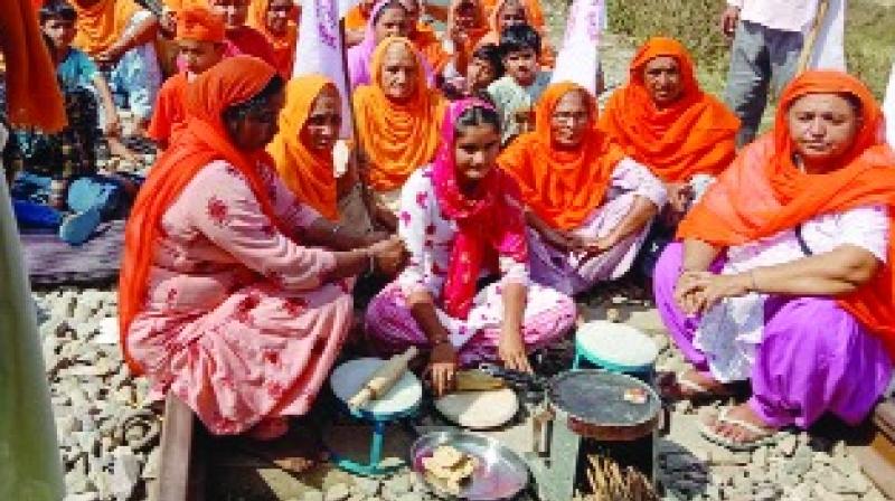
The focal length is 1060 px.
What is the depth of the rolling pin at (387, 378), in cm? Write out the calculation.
Endpoints: (351, 410), (417, 348)
Physical span ≈ 35.6 cm
Span in the image = sqrt((417 - 351)^2 + (410 - 348)^2) = 91 px
Depth = focal length * physical span / span in the image = 1060 * 35.6 / 91 = 414.7 cm
